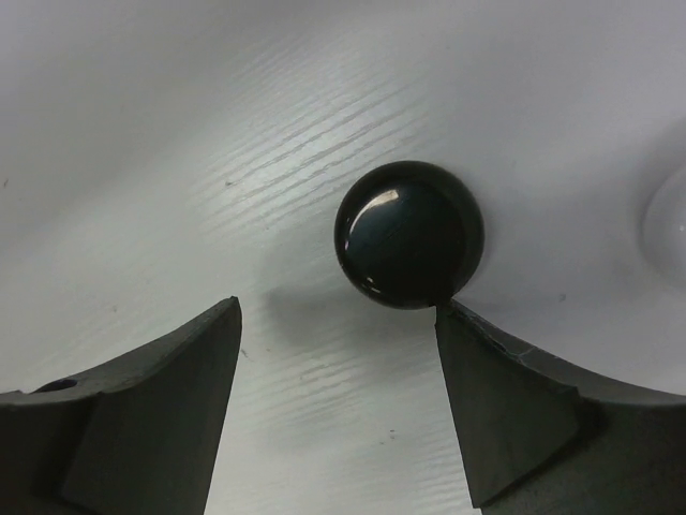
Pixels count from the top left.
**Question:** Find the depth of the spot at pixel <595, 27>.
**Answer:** 12.7 cm

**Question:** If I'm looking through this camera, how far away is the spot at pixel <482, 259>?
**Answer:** 14.5 cm

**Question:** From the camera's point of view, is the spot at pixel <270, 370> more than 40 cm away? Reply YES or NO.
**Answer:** NO

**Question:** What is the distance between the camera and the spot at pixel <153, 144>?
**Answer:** 16.4 cm

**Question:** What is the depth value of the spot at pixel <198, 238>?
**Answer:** 16.7 cm

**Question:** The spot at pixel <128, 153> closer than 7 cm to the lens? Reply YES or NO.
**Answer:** NO

